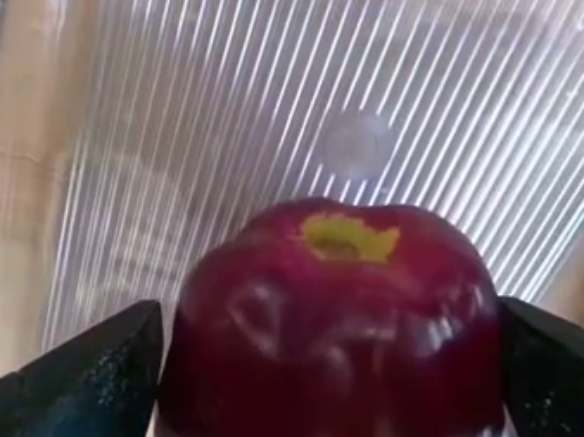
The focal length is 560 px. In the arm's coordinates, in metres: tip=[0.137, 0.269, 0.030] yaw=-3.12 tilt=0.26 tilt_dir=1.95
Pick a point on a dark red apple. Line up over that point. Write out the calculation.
Dark red apple: at (327, 354)
Going straight down, the gripper lands at: (328, 318)
Error right in the picture ≈ -0.005 m
Error up in the picture ≈ 0.013 m, ignoring height (the point only appears below the landing spot because of the viewpoint)
Picture right, in the arm's axes = (cos(yaw), sin(yaw)) = (cos(-3.12), sin(-3.12)) = (-1.000, -0.022)
Picture up, in the arm's axes = (-sin(yaw), cos(yaw)) = (0.022, -1.000)
Move = error right * picture right + error up * picture up = -0.005 * (-1.000, -0.022) + 0.013 * (0.022, -1.000) = (0.005, -0.013) m
New position = tip + move = (0.137, 0.269) + (0.005, -0.013) = (0.142, 0.256) m
Length of the move = sqrt(0.005^2 + (-0.013)^2) = 0.014 m
Lined up before moving (within 0.02 m)? 0.014 < 0.02, so yes
